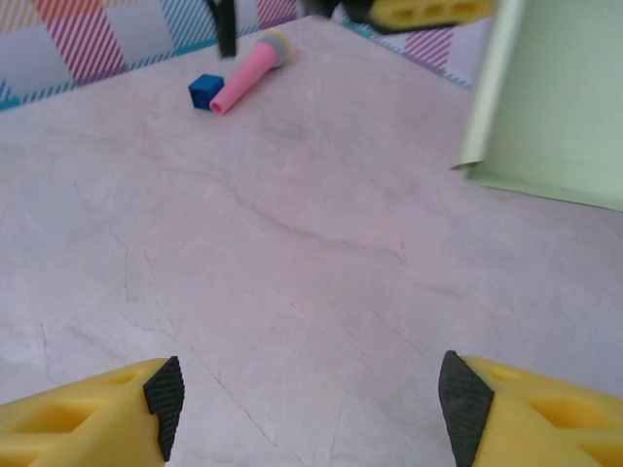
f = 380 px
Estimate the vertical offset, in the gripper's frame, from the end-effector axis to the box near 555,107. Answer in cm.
up 5.4 cm
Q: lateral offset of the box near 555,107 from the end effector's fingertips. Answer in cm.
right 8.4 cm
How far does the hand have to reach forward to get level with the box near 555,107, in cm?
6.9 cm
